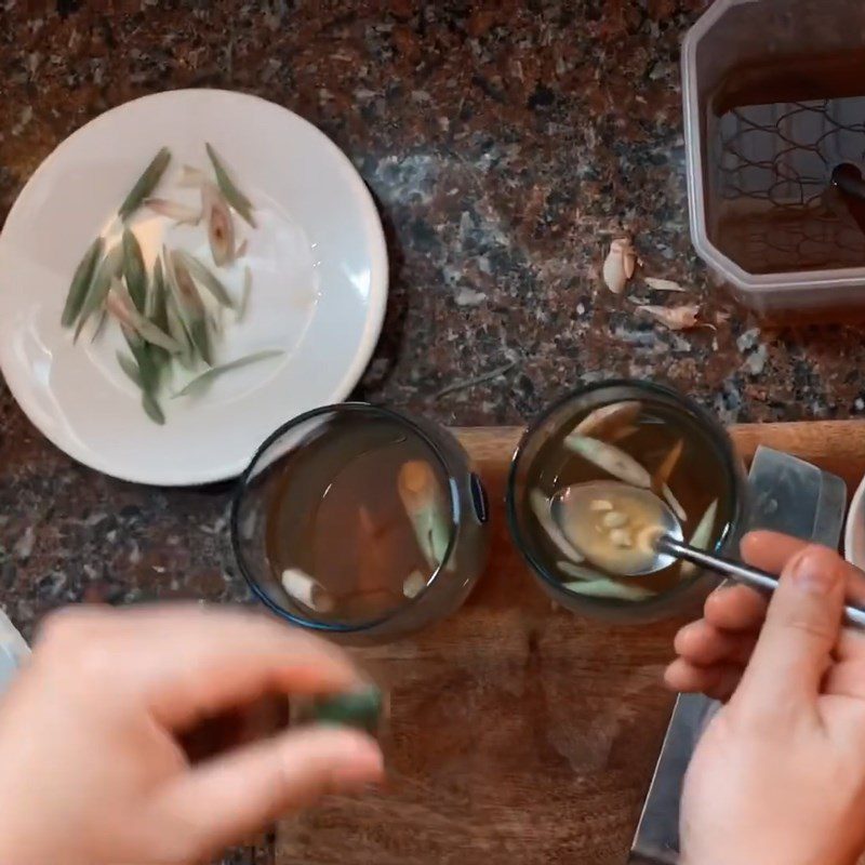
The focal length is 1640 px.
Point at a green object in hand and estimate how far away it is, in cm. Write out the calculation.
Location: (351, 709)
Opposite edges: (311, 713), (383, 706)
Size in the image = √((383 − 311)² + (713 − 706)²) = 72 px
True size ≈ 2.4 cm
Depth = focal length × true size ÷ size in the image = 1640 × 2.4 ÷ 72 = 54.7 cm
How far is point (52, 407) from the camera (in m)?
0.669
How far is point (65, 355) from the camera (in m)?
0.680
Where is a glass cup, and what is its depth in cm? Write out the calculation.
Location: (361, 522)
Opposite edges: (231, 511), (487, 535)
Size in the image = √((487 − 231)² + (535 − 511)²) = 257 px
True size ≈ 9.3 cm
Depth = focal length × true size ÷ size in the image = 1640 × 9.3 ÷ 257 = 59.3 cm
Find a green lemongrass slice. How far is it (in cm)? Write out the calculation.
Location: (226, 369)
Opposite edges: (172, 397), (280, 348)
Size in the image = √((280 − 172)² + (397 − 348)²) = 119 px
True size ≈ 4.9 cm
Depth = focal length × true size ÷ size in the image = 1640 × 4.9 ÷ 119 = 67.5 cm
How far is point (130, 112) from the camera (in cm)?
67.5
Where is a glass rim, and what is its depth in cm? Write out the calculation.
Location: (659, 391)
Opposite edges: (514, 543), (728, 437)
Size in the image = √((728 − 514)² + (543 − 437)²) = 239 px
True size ≈ 8.3 cm
Depth = focal length × true size ÷ size in the image = 1640 × 8.3 ÷ 239 = 57.0 cm
